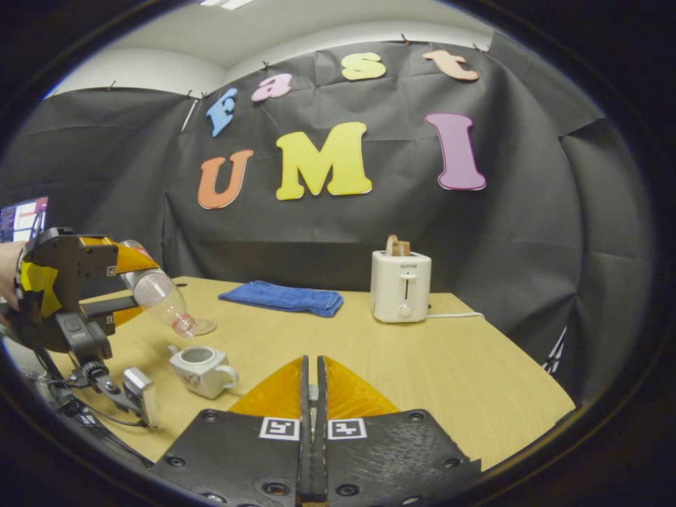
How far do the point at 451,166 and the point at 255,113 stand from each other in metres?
0.860

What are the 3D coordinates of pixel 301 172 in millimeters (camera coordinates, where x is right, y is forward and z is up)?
(-124, 733, 323)

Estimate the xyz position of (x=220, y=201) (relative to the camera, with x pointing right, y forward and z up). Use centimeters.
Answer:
(-49.0, 82.3, 25.6)

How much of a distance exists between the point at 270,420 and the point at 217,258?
0.907m

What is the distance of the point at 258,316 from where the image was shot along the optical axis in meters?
0.492

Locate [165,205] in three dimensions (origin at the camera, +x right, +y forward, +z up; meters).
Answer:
(-0.871, 0.871, 0.289)

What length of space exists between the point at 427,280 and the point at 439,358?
0.188 meters

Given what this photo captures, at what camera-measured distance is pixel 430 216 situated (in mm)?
595

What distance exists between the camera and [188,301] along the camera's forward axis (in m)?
0.552

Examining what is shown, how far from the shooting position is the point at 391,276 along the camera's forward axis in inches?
17.65

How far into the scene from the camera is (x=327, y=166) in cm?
69.7

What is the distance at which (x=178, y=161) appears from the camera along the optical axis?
88.5 cm

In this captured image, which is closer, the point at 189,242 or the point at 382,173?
the point at 382,173

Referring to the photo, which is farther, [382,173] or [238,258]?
[238,258]

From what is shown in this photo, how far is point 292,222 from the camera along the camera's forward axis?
2.443ft

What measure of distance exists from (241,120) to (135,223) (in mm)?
767

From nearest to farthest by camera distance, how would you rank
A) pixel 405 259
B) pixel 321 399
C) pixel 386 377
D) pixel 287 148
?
1. pixel 321 399
2. pixel 386 377
3. pixel 405 259
4. pixel 287 148

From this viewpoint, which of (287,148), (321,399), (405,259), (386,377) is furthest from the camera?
(287,148)

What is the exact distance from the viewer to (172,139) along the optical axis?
86.4 cm

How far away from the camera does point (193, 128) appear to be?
87.7 centimetres

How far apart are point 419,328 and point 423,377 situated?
0.182 m

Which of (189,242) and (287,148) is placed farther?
(189,242)

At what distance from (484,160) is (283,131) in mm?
728
